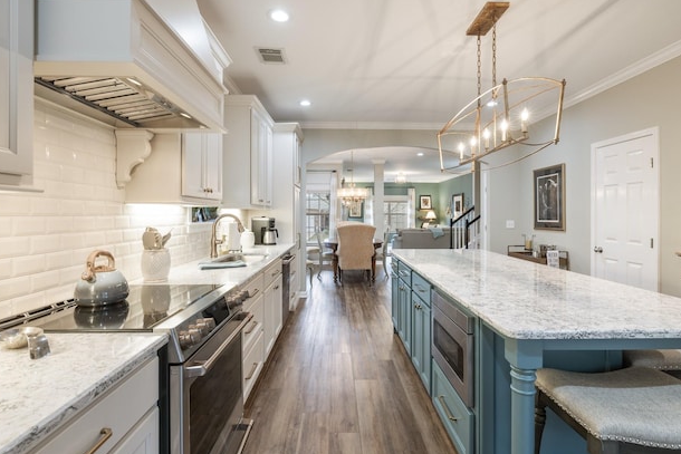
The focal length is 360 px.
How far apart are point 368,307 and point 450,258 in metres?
2.05

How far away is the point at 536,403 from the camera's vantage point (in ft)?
4.75

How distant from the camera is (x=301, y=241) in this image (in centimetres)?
523

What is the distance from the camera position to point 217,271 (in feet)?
7.81

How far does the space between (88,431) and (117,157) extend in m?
1.55

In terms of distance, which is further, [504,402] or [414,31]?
[414,31]

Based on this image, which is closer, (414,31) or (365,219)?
(414,31)

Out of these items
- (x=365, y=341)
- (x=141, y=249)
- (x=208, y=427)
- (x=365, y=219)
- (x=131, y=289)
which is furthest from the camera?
(x=365, y=219)

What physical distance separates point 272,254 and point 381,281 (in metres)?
3.91

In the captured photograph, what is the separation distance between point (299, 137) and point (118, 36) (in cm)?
400

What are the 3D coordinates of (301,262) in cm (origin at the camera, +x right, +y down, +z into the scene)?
(-58, 54, 536)

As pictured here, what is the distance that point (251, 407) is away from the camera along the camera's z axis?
231 cm

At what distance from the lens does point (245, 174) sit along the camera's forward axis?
3.45 meters

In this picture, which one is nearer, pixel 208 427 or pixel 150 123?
pixel 208 427

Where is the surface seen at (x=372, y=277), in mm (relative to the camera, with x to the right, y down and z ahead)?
(592, 932, 6627)

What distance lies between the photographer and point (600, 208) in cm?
400

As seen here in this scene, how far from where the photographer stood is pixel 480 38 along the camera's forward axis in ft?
9.13

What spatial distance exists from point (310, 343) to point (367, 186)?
31.9ft

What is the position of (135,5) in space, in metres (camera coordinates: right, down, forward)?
(-0.65, -0.71, 1.13)

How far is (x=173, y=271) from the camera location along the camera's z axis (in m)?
2.38

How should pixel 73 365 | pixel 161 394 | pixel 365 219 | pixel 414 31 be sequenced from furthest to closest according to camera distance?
pixel 365 219 > pixel 414 31 > pixel 161 394 > pixel 73 365

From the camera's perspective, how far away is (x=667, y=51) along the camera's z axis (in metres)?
3.09

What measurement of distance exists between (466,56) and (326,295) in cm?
382
